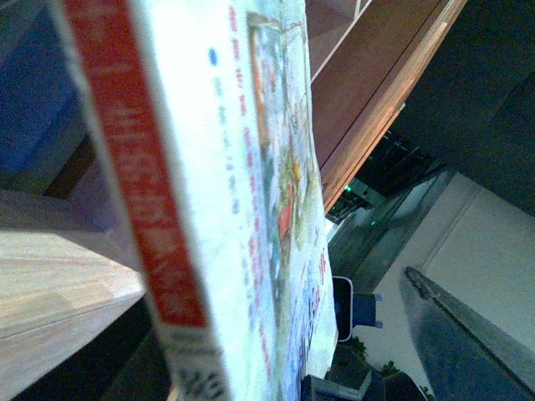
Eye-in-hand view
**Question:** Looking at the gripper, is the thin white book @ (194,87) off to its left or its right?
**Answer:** Left, as far as I can tell.

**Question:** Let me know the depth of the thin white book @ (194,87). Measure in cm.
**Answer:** Approximately 5.7 centimetres.

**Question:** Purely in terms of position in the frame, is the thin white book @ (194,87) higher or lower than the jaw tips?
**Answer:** In the frame, the thin white book @ (194,87) appears higher than the jaw tips.

